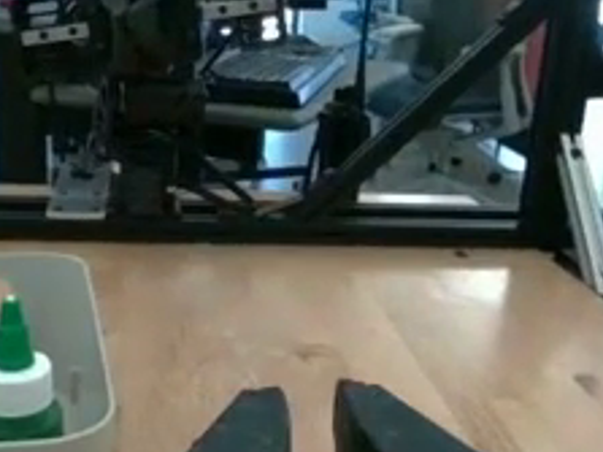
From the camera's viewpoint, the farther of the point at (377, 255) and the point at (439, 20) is the point at (439, 20).
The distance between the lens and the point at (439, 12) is 382 centimeters.
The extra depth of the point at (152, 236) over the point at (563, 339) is 13 centimeters.
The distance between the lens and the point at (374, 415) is 9 centimeters.
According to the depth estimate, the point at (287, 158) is 102 centimeters from the camera.
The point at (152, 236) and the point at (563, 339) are 34 centimeters apart.
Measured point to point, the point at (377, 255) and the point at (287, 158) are 28 centimeters apart.
